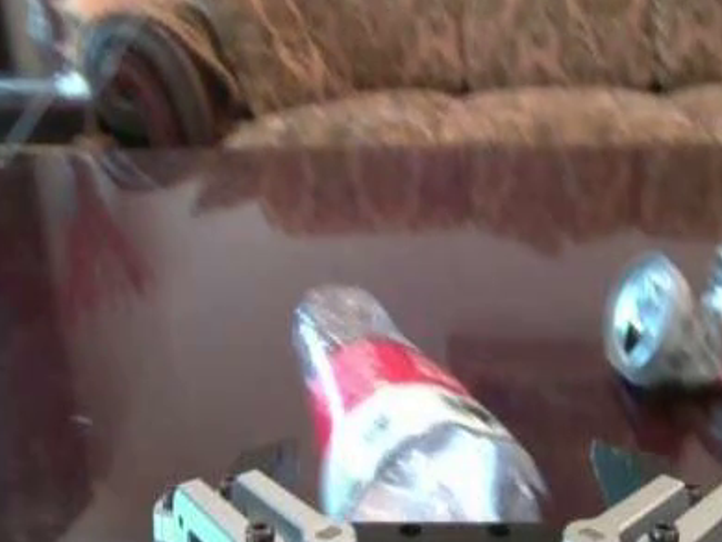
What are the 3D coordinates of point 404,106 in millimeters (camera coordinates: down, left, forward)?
(-301, -110, 1457)

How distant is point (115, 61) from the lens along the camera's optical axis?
1.396 metres

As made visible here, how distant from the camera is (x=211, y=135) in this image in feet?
4.670

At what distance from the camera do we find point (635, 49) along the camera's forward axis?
158.9 centimetres

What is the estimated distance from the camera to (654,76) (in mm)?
1582

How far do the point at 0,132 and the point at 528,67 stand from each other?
4.616ft

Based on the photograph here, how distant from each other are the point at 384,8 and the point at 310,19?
0.224 m

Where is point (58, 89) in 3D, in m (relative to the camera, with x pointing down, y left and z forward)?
(-0.345, 0.761, 1.578)

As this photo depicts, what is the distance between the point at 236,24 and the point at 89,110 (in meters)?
0.385

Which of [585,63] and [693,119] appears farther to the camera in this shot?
[585,63]

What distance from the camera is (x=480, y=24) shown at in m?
1.700

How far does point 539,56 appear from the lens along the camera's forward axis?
5.421 feet

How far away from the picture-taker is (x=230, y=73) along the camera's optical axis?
145.7 cm

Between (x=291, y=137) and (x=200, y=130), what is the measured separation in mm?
238

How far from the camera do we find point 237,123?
1448 millimetres

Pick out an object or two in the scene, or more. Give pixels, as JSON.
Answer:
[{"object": "bottle", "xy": [404, 435]}, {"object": "can", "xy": [708, 324]}]
